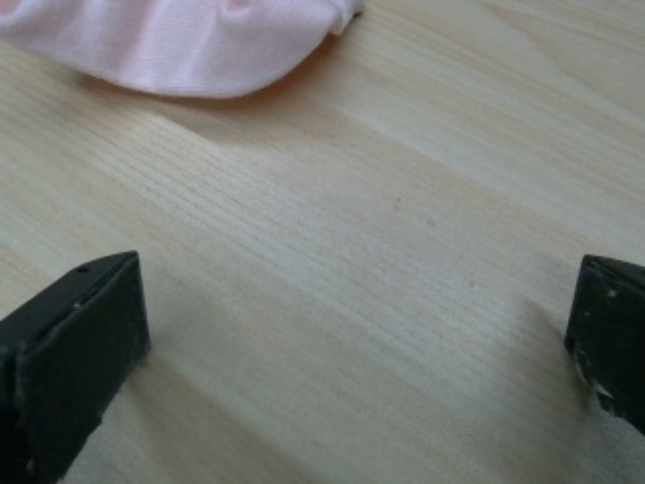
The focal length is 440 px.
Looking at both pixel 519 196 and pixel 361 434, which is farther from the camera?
pixel 519 196

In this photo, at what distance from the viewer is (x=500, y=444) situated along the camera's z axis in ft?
0.30

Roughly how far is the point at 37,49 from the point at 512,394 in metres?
0.15

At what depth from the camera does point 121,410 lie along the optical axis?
9.4 centimetres

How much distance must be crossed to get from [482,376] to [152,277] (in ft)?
0.27

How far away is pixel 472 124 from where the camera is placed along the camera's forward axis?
129 millimetres

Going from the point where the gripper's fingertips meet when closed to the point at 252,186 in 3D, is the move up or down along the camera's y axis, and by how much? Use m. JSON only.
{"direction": "up", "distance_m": 0.021}

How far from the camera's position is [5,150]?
4.75 inches

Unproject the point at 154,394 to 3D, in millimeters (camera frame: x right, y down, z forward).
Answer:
(-37, 34, 96)

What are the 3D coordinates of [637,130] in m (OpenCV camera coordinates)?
(0.093, -0.033, 0.129)

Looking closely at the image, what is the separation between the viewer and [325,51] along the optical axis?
14.2cm

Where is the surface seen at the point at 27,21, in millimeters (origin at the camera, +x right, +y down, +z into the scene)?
(-76, -57, 111)

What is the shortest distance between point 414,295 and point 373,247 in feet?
0.05

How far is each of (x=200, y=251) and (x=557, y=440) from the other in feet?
0.30

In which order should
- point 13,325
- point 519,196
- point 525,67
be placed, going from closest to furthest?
point 13,325
point 519,196
point 525,67

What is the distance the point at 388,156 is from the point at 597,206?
57 mm

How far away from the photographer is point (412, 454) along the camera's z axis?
9.1 centimetres

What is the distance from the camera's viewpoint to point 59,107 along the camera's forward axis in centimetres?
12.8

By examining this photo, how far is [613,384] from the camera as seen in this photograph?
7.5 centimetres

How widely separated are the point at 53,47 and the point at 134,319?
86mm

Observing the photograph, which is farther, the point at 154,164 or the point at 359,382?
the point at 154,164

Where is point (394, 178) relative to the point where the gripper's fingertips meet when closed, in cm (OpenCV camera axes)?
(1.2, -2.4, 0.8)

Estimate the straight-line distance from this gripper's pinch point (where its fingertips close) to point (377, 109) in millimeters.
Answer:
50

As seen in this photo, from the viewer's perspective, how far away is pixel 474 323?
4.06 inches

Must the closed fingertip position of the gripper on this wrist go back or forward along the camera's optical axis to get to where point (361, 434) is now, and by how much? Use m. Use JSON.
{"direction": "back", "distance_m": 0.020}

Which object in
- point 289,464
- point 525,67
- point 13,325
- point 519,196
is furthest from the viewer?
point 525,67

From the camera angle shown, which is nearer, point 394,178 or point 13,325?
point 13,325
